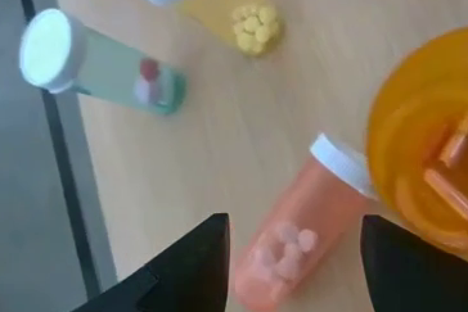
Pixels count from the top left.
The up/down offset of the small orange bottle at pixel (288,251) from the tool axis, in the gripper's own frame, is 23 millimetres down.
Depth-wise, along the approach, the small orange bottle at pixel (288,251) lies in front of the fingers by 27 millimetres.
